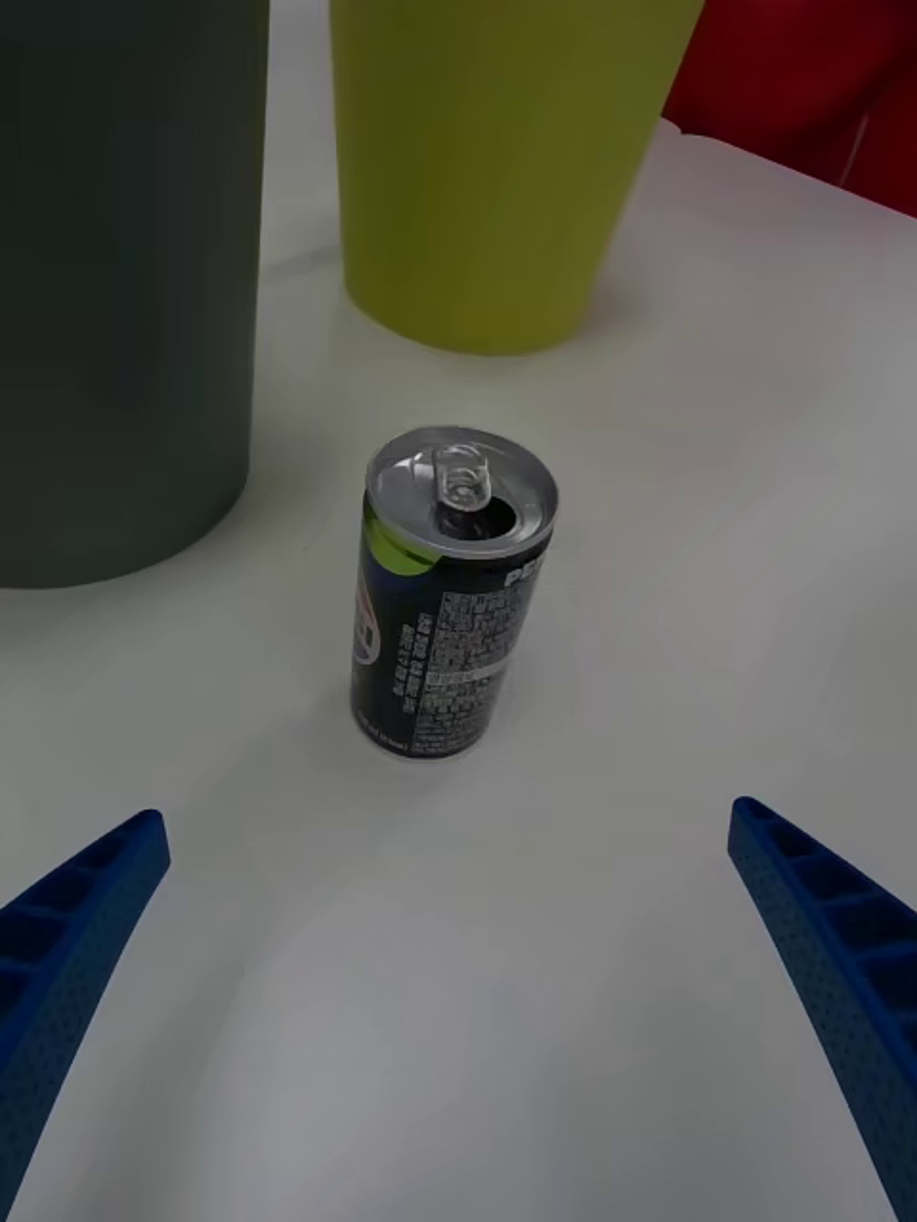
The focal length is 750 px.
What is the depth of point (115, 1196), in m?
0.177
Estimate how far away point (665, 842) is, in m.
0.254
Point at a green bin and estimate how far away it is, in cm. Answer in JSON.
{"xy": [501, 153], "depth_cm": 34.9}
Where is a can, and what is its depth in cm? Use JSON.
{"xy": [449, 594], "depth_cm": 19.5}
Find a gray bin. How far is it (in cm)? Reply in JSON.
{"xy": [115, 289], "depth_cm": 21.4}
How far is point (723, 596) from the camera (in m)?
0.335
